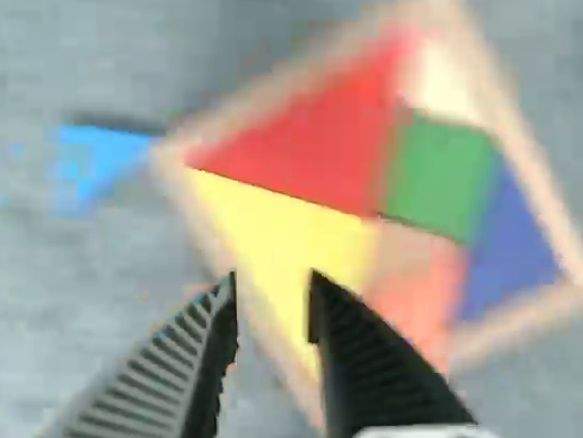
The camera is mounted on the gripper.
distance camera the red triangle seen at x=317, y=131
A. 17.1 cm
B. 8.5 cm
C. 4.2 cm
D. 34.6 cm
A. 17.1 cm
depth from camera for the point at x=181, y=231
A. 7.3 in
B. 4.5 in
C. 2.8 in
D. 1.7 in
A. 7.3 in
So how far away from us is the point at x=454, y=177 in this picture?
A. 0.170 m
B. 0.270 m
A. 0.170 m
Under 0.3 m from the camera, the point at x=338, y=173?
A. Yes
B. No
A. Yes
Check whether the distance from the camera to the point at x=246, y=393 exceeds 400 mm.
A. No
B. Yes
A. No
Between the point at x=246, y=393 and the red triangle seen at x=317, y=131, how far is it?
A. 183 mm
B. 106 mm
B. 106 mm
